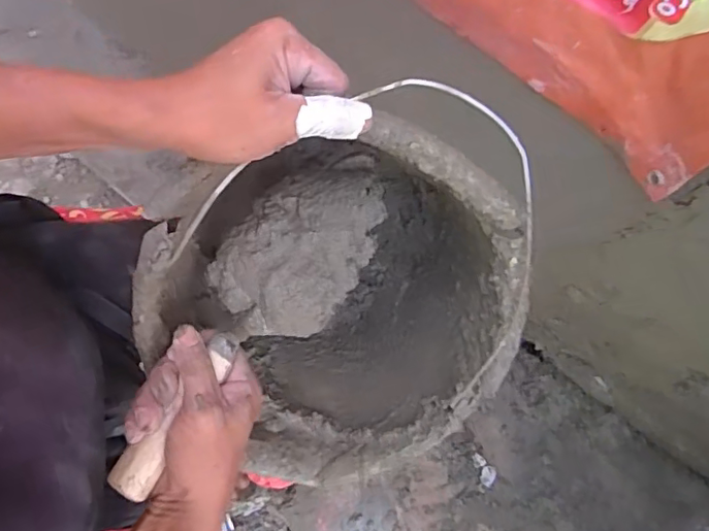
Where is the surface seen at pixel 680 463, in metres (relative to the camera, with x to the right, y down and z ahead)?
(0.648, 0.397, 1.237)

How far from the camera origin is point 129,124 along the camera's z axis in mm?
330

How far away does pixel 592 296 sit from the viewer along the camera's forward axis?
0.928 m

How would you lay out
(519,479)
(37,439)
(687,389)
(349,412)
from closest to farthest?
(37,439) → (349,412) → (687,389) → (519,479)

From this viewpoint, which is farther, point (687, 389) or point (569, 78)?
point (687, 389)

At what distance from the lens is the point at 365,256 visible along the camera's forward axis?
45.8 cm

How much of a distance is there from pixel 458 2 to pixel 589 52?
0.445ft

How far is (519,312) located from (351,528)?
95.3cm

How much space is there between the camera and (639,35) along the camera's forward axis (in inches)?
21.08

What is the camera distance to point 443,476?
1258mm

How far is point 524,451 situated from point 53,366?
1146 millimetres

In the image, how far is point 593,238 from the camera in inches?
32.01

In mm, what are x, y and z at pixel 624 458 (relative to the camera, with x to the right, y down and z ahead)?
(580, 418, 1327)

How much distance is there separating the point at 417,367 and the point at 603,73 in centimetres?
33.0

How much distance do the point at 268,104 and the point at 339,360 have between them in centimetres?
32.3

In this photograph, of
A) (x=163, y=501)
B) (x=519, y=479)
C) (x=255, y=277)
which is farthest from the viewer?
(x=519, y=479)

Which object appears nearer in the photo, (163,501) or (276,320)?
(163,501)

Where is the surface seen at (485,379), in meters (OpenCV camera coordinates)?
(0.095, 0.084, 0.444)

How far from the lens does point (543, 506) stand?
1254 millimetres

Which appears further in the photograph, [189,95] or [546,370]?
[546,370]

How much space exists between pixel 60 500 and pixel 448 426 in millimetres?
270

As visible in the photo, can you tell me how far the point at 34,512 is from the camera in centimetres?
28.6

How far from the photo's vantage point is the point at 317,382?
0.569 metres
